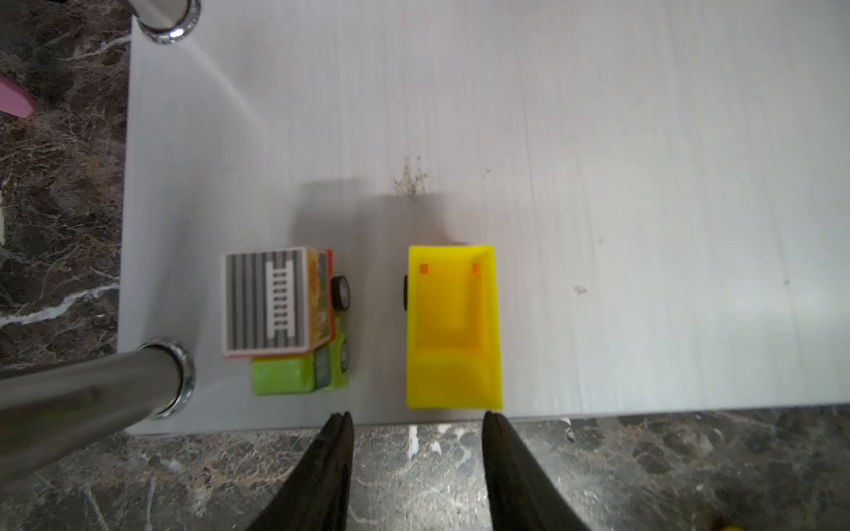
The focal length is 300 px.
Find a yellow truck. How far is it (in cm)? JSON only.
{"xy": [452, 326], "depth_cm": 9.0}
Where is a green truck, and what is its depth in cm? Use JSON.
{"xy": [284, 317], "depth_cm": 8.5}
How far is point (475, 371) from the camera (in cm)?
8.4
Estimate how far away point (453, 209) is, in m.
0.12
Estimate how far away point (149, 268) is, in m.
0.13
